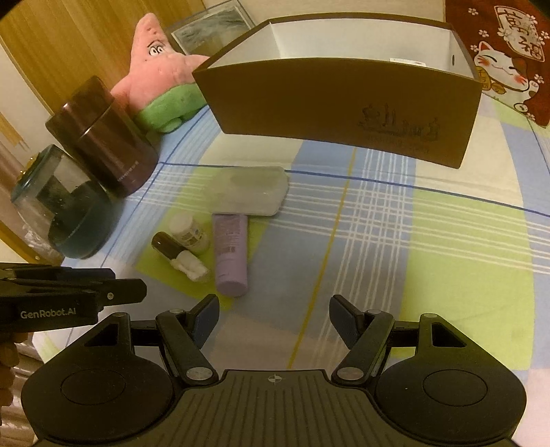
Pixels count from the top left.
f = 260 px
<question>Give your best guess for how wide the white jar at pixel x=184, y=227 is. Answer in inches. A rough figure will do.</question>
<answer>It's about 1 inch across.</answer>
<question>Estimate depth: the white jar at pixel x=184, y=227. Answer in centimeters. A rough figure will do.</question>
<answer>Roughly 24 centimeters.</answer>
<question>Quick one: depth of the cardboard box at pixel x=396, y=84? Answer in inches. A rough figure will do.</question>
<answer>7 inches from the camera.</answer>
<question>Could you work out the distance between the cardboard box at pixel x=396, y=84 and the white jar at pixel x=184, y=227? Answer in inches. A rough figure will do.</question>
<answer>Just about 10 inches.</answer>
